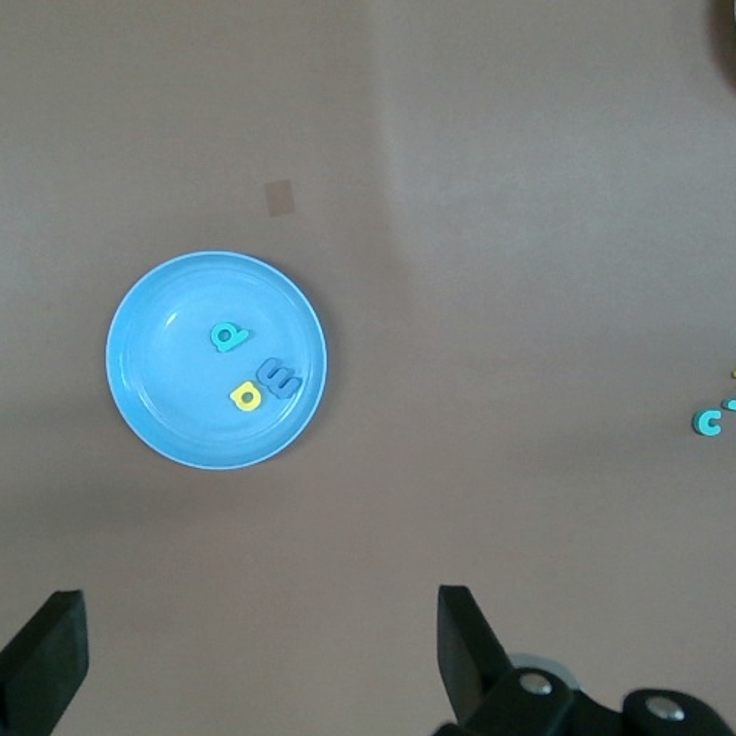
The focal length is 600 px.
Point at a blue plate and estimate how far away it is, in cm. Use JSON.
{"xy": [216, 356], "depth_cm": 55.5}
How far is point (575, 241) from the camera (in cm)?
54.4
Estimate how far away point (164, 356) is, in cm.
55.3
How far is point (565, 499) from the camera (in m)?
0.580
